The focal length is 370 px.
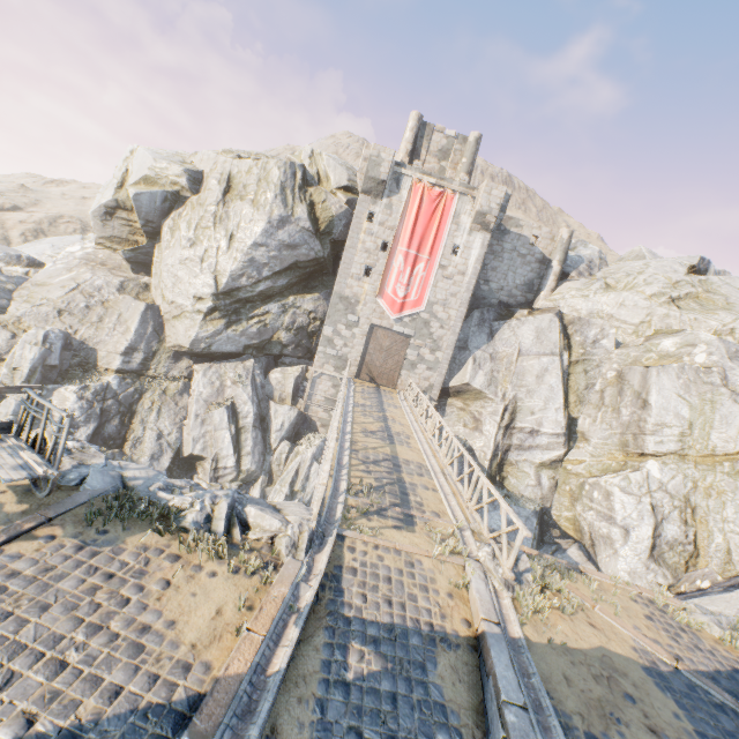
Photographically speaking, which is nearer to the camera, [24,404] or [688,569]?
[24,404]

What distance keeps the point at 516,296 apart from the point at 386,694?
27335 mm

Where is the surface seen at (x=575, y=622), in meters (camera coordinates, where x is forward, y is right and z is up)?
(7.36, 4.11, -5.05)

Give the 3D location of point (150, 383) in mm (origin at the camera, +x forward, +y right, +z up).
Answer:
(23844, -14120, -931)

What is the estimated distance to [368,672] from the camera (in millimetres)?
5535

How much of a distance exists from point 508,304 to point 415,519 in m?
23.0

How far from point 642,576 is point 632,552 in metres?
1.04

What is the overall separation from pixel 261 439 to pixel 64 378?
12.1 metres

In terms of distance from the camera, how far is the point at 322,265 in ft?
86.9

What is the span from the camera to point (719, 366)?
1966cm

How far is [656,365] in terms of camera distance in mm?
22047

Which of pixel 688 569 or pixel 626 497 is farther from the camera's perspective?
pixel 626 497

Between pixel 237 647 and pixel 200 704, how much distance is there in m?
0.66

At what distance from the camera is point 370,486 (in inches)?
406

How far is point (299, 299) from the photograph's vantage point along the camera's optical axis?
84.9 ft

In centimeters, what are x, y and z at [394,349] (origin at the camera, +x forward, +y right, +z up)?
(2573, 173, 141)

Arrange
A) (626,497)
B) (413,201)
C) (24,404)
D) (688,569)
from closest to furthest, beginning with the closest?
(24,404) < (688,569) < (626,497) < (413,201)

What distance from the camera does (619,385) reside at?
74.8 feet

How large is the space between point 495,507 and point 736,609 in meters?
10.3

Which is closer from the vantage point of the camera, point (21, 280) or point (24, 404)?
point (24, 404)

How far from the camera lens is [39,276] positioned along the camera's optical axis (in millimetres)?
25734

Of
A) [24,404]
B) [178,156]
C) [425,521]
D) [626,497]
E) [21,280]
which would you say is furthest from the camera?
[178,156]

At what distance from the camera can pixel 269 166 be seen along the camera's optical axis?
25.3 meters
